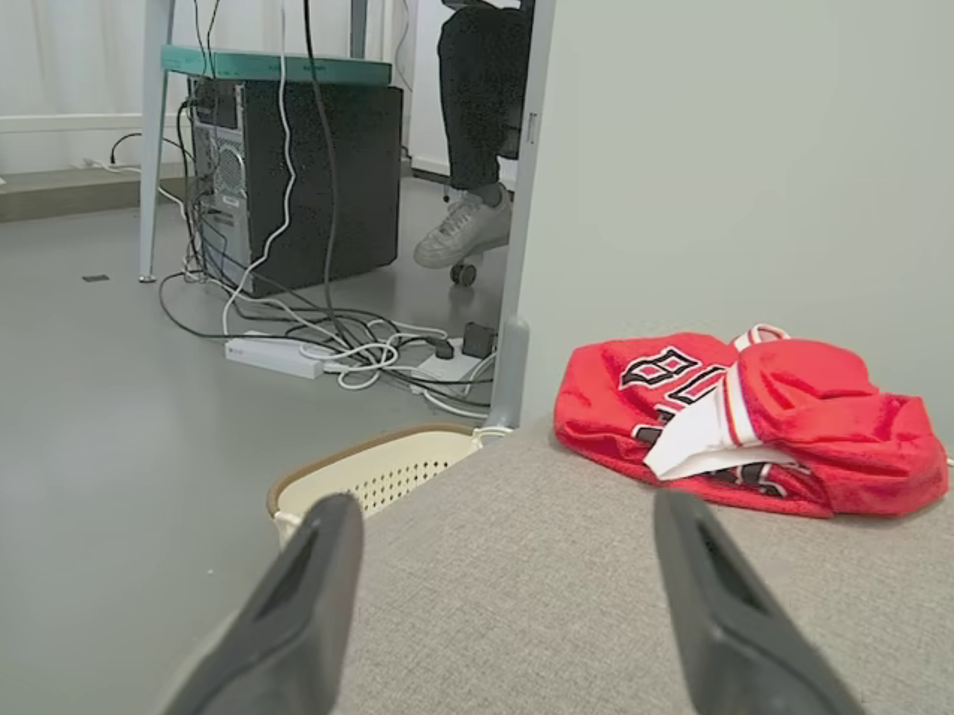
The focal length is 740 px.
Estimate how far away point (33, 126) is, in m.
1.96
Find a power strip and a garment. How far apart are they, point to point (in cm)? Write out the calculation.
Power strip: at (257, 350), depth ≈ 142.2 cm
Garment: at (761, 422), depth ≈ 39.0 cm
Difference in the image plane ≈ 67.1 cm
Depth difference = 142.2 - 39.0 = 103.2 cm
Straight-line distance = sqrt(difference in the image plane^2 + depth difference^2) = sqrt(67.1^2 + 103.2^2) = 123.1 cm
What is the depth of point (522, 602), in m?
0.32
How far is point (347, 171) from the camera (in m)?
1.79
